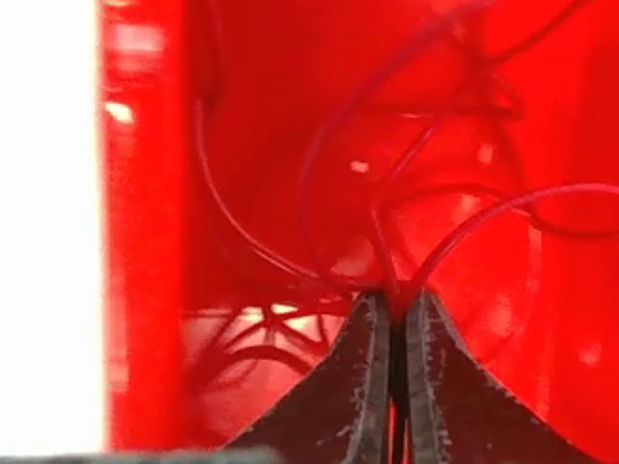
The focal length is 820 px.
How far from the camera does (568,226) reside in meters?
0.20

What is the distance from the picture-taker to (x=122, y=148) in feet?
0.37

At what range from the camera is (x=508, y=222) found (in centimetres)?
20.6

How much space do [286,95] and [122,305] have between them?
0.08 meters

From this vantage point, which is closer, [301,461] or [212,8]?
[301,461]

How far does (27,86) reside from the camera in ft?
0.60

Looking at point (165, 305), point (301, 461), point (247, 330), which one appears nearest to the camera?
point (301, 461)

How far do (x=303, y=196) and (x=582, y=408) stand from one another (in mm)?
92

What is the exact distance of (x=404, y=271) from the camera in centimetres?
20.5

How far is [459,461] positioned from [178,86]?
6.4cm

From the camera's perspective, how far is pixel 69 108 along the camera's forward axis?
184 millimetres

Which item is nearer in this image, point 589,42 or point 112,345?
point 112,345

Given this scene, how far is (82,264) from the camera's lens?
193 millimetres

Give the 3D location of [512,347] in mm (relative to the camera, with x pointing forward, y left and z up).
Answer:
(214, -54, -31)

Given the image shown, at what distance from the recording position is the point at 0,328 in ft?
0.64

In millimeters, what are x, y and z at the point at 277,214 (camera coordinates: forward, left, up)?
(195, 7, 4)

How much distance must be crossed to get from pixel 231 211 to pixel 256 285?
0.02m
